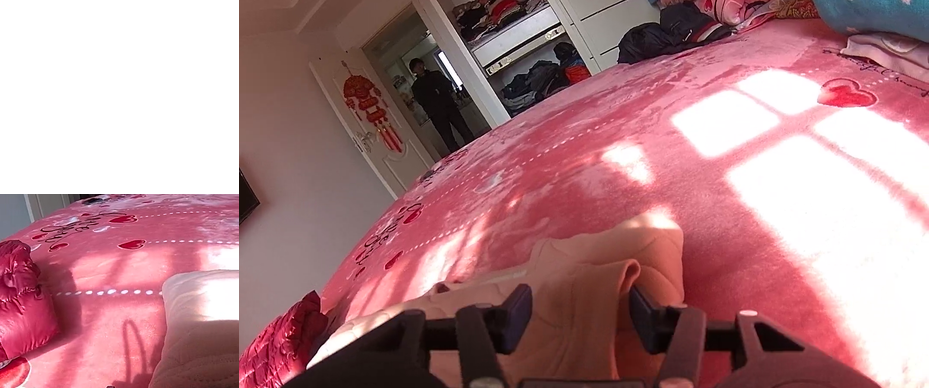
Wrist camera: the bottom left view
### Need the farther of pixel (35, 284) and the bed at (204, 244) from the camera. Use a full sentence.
Of pixel (35, 284) and the bed at (204, 244), the one with the larger depth is the bed at (204, 244).

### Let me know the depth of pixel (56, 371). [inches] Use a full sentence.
Measured from the camera, pixel (56, 371) is 9.4 inches away.

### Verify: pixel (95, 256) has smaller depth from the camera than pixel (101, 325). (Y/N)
N

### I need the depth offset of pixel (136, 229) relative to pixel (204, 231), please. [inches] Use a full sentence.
Pixel (136, 229) is more remote from the camera than pixel (204, 231) by 3.6 inches.

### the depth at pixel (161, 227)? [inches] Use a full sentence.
Pixel (161, 227) is at a depth of 23.1 inches.

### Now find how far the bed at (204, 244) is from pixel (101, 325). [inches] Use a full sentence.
Going straight from pixel (101, 325) to the bed at (204, 244) covers 10.4 inches.

